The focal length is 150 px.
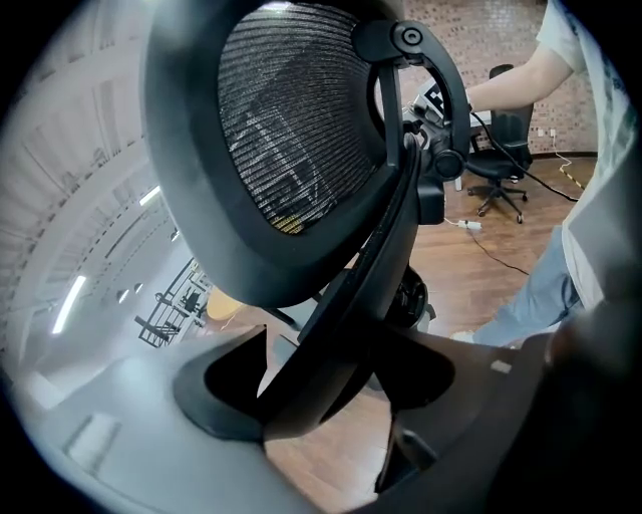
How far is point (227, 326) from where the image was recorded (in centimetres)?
218.5

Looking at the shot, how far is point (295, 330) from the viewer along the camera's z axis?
1423 mm
